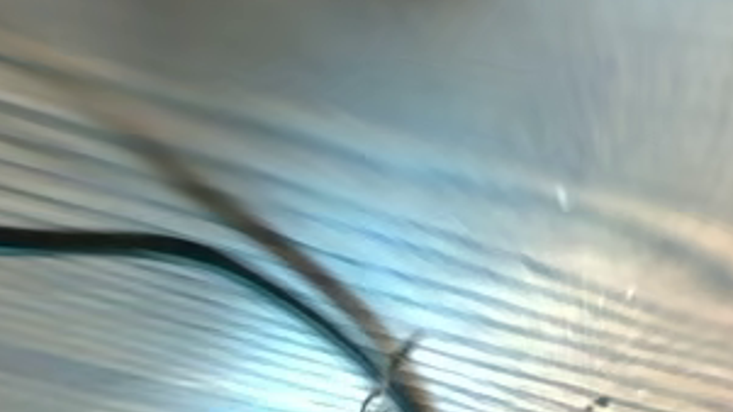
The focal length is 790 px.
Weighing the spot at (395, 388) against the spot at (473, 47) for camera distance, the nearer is the spot at (473, 47).
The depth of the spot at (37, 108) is 135 mm.
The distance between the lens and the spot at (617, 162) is 134 mm.
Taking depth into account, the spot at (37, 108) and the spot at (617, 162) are 100 mm apart.
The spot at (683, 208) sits 139 mm from the camera.
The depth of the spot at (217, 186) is 142 mm.
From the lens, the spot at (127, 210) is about 146 mm away.
